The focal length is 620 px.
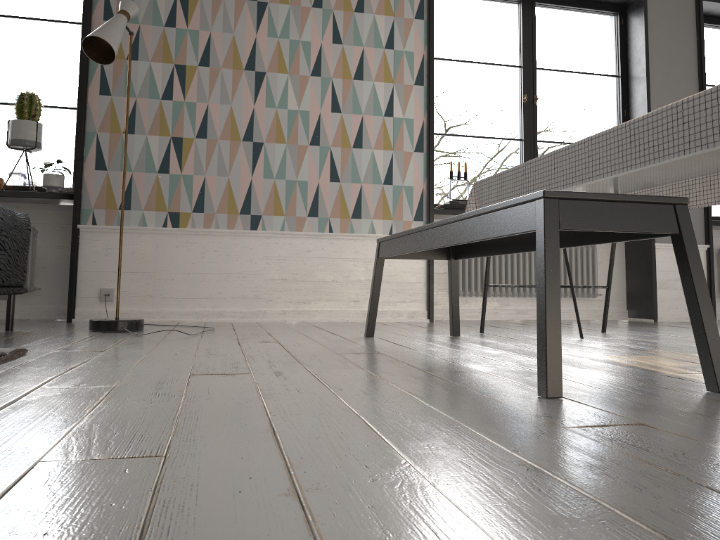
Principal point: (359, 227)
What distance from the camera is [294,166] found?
422 cm

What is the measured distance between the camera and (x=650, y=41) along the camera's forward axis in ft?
16.2

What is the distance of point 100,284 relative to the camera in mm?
3866

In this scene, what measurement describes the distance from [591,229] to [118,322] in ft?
7.77

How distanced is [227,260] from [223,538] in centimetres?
356

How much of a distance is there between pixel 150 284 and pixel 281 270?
83 centimetres

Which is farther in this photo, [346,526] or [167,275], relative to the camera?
[167,275]

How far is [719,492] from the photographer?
0.71 metres

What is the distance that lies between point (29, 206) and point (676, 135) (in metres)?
3.83

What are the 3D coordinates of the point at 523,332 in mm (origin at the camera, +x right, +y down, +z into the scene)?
(887, 568, 3374)

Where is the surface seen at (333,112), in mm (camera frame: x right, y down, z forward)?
(-183, -794, 4311)

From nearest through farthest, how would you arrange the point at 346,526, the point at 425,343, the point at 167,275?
the point at 346,526
the point at 425,343
the point at 167,275

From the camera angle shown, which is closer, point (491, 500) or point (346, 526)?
point (346, 526)

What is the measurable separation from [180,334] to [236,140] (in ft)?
5.33

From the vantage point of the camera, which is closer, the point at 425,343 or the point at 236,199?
the point at 425,343

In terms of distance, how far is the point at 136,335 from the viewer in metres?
2.85

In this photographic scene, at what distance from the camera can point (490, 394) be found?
4.45 feet

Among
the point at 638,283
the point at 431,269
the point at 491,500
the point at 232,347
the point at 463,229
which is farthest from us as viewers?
the point at 638,283

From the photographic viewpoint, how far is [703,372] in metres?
1.44

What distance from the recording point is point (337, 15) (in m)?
4.38

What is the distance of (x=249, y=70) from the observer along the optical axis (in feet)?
13.8

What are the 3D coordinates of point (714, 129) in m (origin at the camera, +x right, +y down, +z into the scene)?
(0.96, -0.26, 1.68)

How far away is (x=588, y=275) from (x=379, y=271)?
2622 mm
